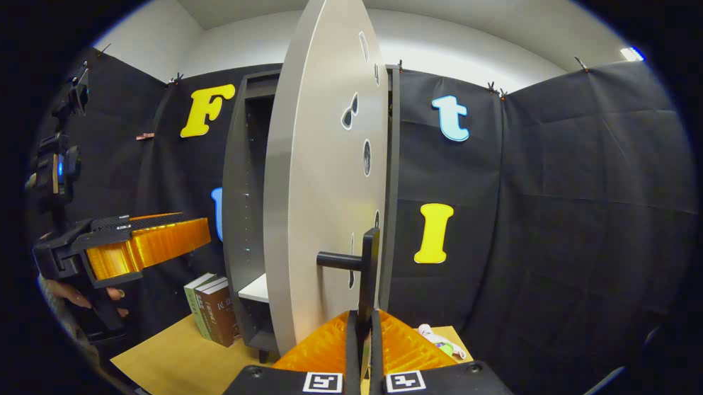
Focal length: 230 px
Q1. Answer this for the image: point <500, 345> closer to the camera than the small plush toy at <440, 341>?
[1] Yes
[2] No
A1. 2

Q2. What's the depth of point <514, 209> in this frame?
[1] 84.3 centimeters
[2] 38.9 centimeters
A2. 1

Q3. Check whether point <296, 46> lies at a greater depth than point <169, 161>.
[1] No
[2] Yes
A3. 1

